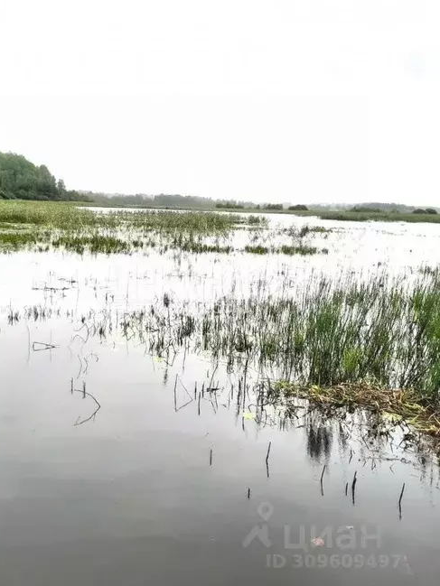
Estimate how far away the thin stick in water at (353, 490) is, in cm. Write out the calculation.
Edge pixels: (355, 471), (352, 504)
Physical span ≈ 31.3 cm
Apparent span = √((355 − 352)² + (504 − 471)²) = 33 px
Focal length ≈ 480 px
Distance from the camera = focal length × physical span ÷ apparent span = 480 × 31.3 ÷ 33 = 455.3 cm
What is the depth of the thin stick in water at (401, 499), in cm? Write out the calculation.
Edge pixels: (404, 482), (400, 519)
Physical span ≈ 33.7 cm
Apparent span = √((404 − 400)² + (519 − 482)²) = 37 px
Distance from the camera = focal length × physical span ÷ apparent span = 480 × 33.7 ÷ 37 = 437.2 cm
